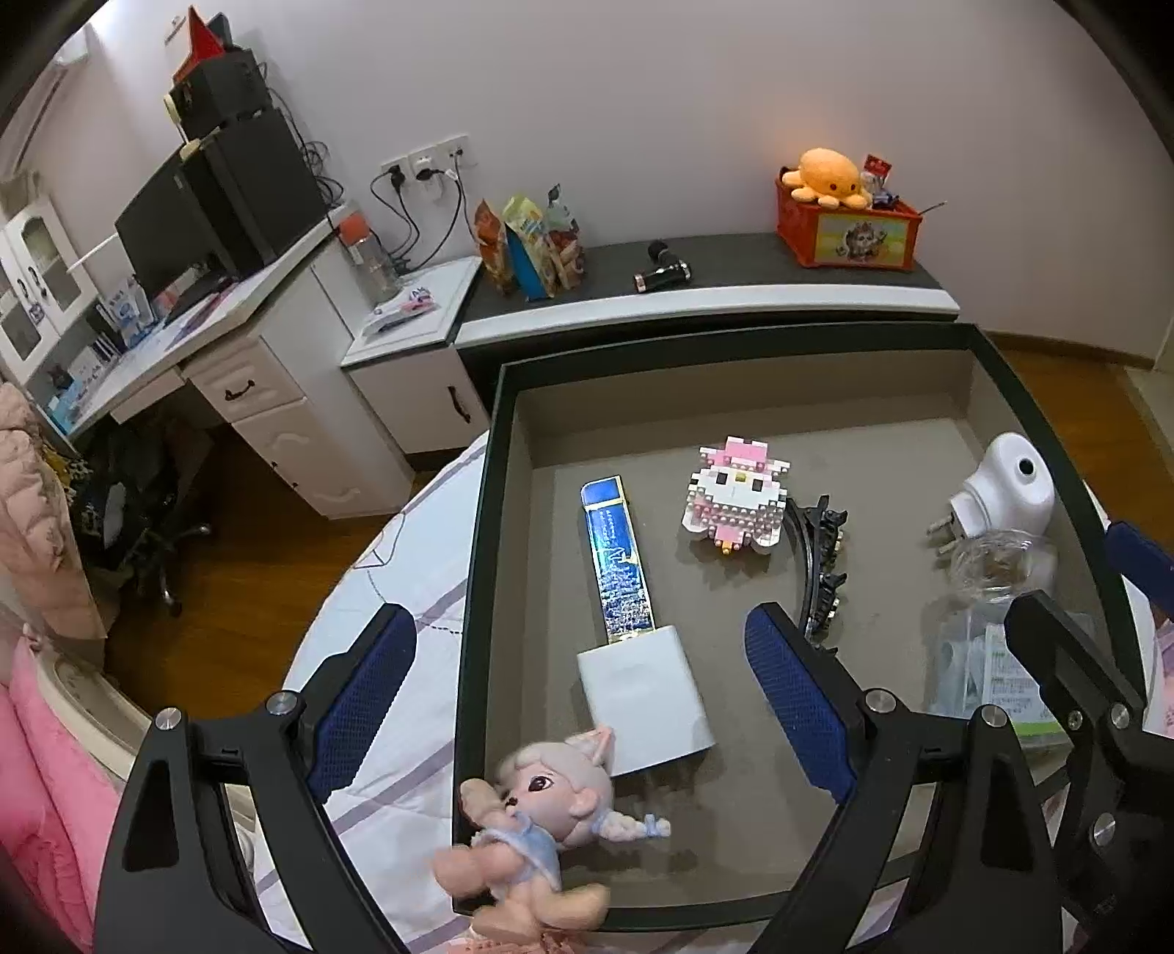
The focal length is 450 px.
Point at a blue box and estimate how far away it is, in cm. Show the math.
Position in the image: (617, 562)
Opposite edges: (593, 563), (639, 553)
Size in the image = √((639 - 593)² + (563 - 553)²) = 47 px
Actual size ≈ 2.0 cm
Depth = focal length × actual size / size in the image = 450 × 2.0 / 47 = 19.1 cm
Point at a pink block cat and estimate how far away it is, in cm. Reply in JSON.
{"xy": [738, 496], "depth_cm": 18.0}
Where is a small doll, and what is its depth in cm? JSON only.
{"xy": [536, 830], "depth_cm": 10.0}
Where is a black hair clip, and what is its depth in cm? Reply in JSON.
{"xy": [819, 573], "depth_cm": 16.6}
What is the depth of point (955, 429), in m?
0.201
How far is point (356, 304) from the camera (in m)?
1.008
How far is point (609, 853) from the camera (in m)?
0.130
